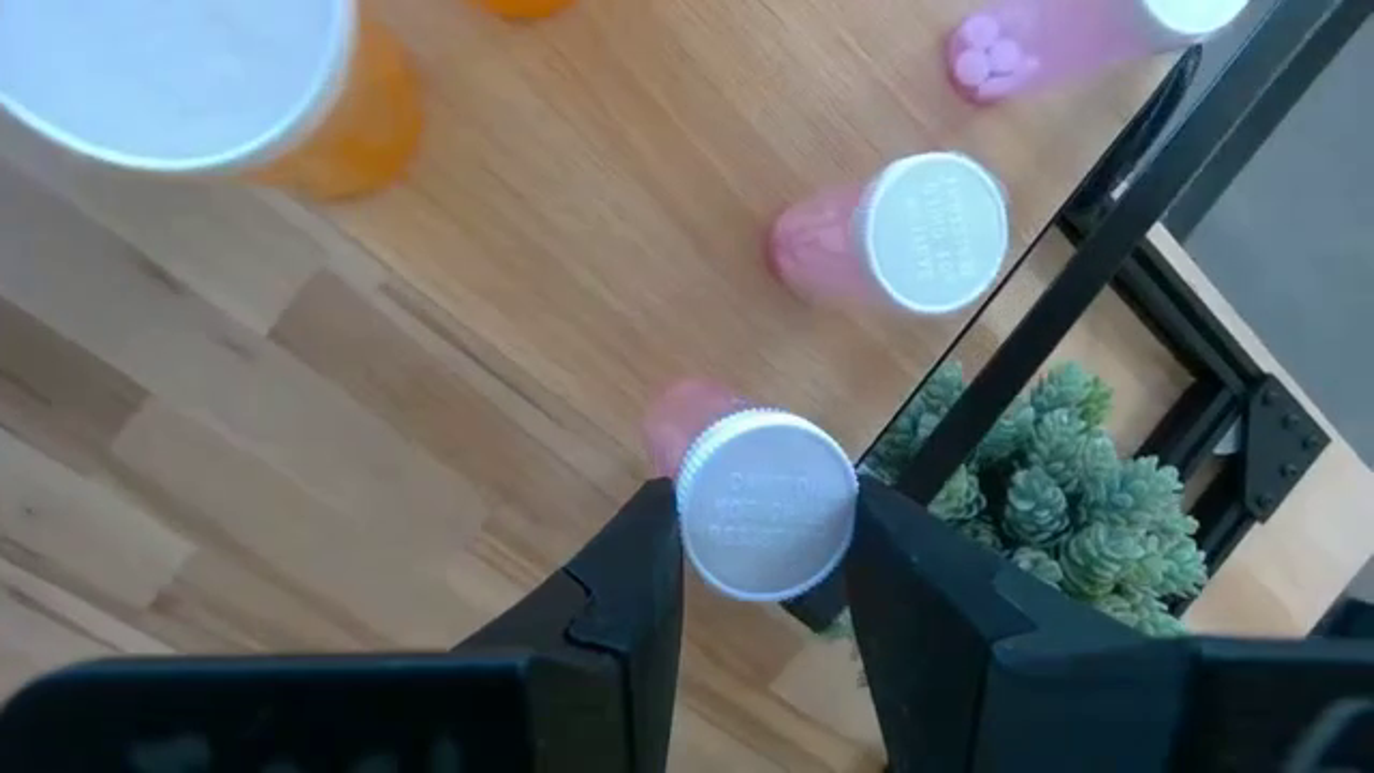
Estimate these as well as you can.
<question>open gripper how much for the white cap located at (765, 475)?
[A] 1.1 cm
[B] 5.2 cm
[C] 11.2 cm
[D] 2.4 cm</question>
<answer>D</answer>
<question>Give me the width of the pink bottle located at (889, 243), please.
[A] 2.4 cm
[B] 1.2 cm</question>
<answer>A</answer>
